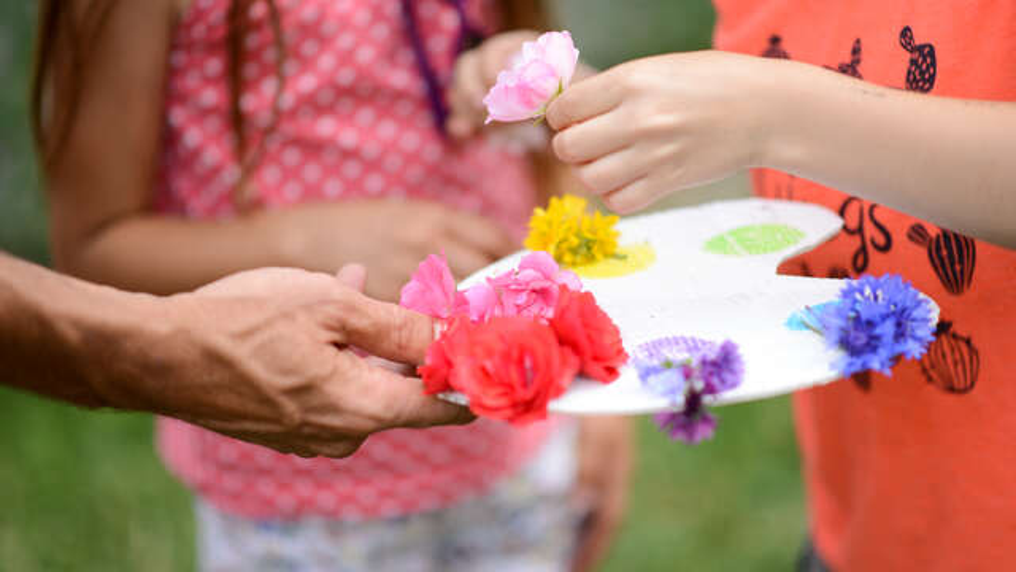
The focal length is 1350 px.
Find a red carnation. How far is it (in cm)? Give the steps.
Position in the image: (502, 367)
Opposite edges: (427, 358), (573, 375)
Apparent span = sqrt((573 - 427)^2 + (375 - 358)^2) = 147 px
Real span: about 6.4 cm
Depth = focal length * real span / apparent span = 1350 * 6.4 / 147 = 58.8 cm
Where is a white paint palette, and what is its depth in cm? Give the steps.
Position in the image: (713, 297)
Opposite edges: (446, 396), (837, 231)
Apparent span = sqrt((837 - 446)^2 + (396 - 231)^2) = 424 px
Real span: about 20.6 cm
Depth = focal length * real span / apparent span = 1350 * 20.6 / 424 = 65.6 cm
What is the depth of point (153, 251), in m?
0.856
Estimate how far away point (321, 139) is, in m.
0.892
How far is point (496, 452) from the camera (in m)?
0.967
